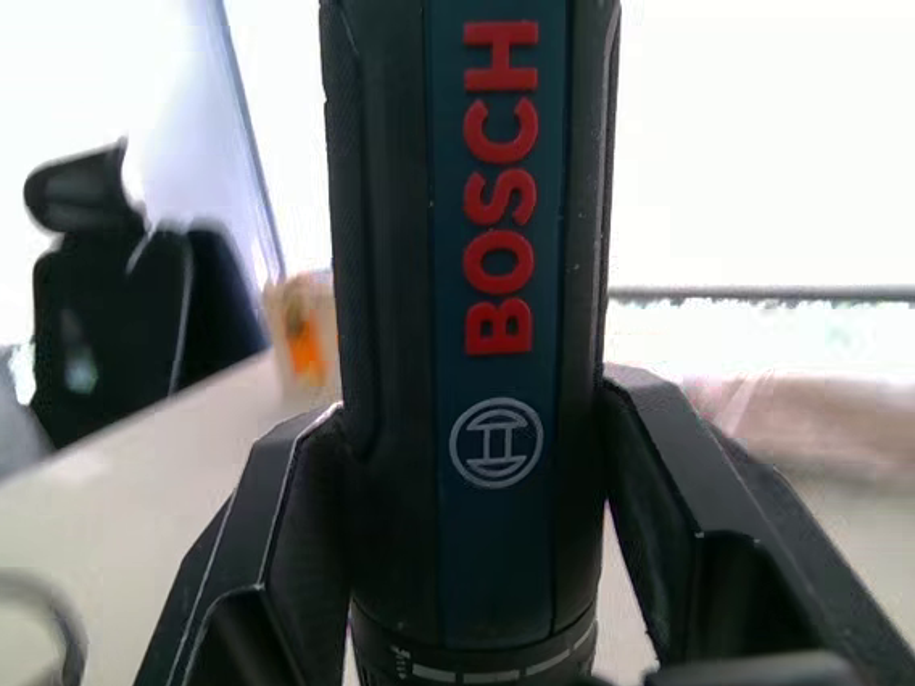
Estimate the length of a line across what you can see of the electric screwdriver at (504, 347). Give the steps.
Actual size ≈ 3.1 cm
Endpoints: (340, 347), (600, 347)
Size in the image = 600 - 340 = 260 px
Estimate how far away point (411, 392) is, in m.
0.073
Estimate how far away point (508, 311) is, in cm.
7.0
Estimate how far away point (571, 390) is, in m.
0.074
